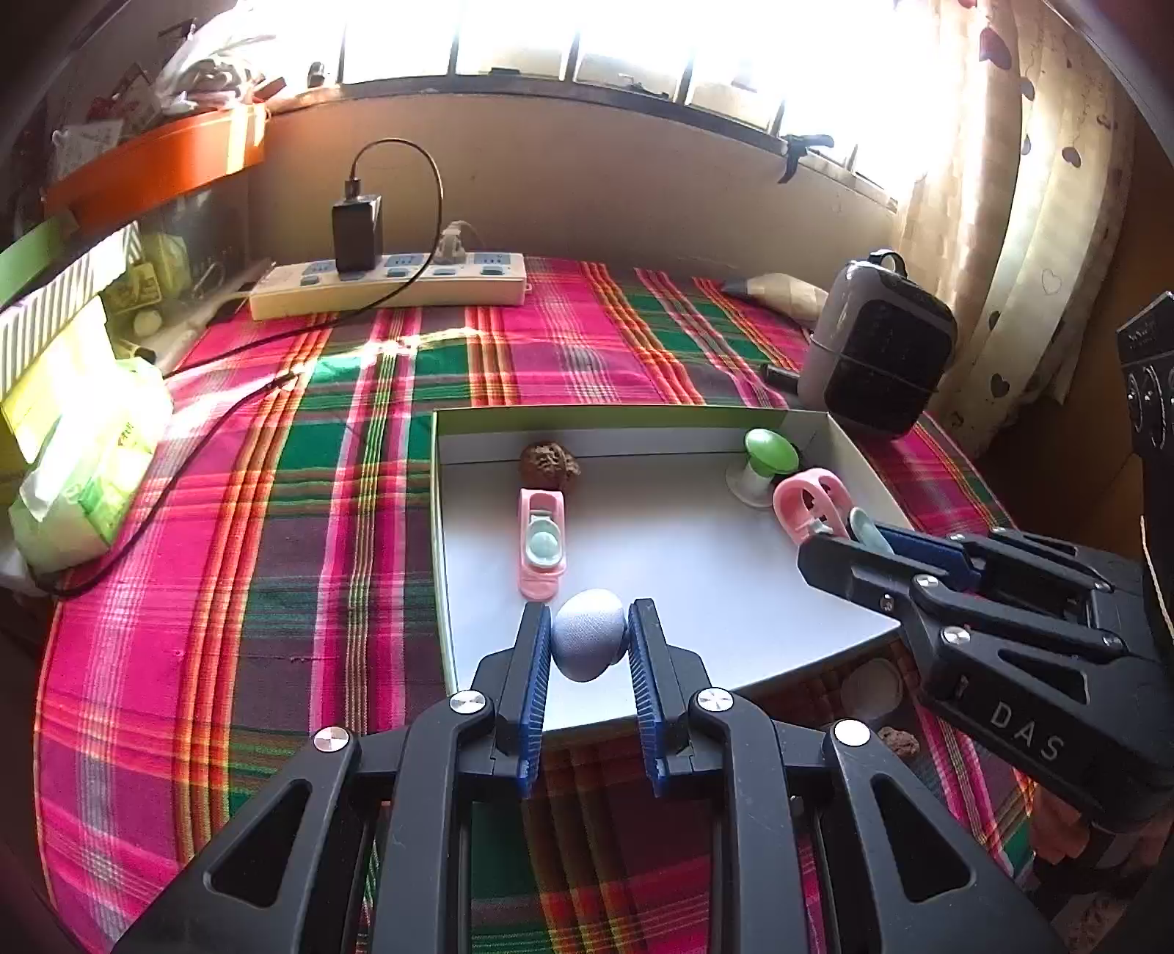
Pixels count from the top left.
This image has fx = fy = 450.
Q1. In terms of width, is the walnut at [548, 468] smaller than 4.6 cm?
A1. yes

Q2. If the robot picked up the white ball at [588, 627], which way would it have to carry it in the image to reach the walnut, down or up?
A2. up

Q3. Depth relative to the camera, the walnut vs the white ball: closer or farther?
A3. farther

